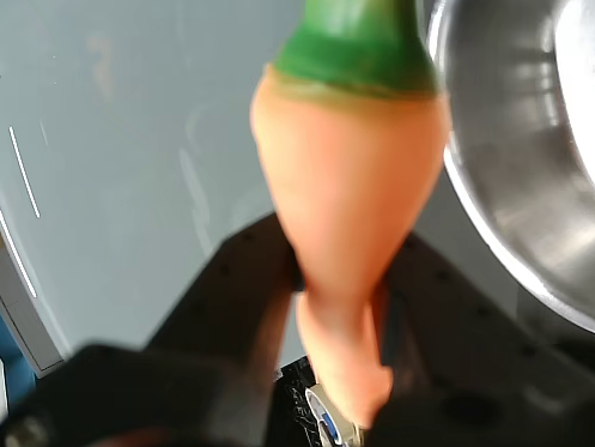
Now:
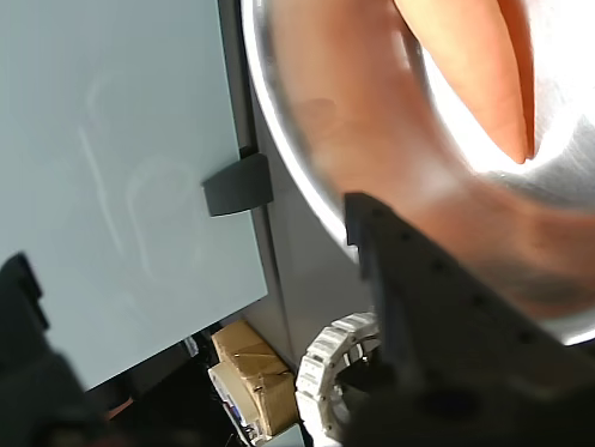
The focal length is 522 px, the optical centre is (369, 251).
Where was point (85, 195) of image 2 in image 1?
[218, 220]
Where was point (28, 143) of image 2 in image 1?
[160, 167]
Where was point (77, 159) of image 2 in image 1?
[211, 185]
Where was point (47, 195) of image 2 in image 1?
[179, 219]
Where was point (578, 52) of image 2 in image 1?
out of view
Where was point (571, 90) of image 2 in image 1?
out of view
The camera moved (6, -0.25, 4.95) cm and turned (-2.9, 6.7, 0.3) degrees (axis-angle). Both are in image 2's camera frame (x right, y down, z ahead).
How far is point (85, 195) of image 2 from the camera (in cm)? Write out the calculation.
Match in image 1: (218, 220)
Lens distortion: too large to triangulate
Depth by eye ≈ 42.3 cm
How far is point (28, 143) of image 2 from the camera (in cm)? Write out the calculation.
Match in image 1: (160, 167)
Lens distortion: too large to triangulate
Depth by eye ≈ 36.7 cm
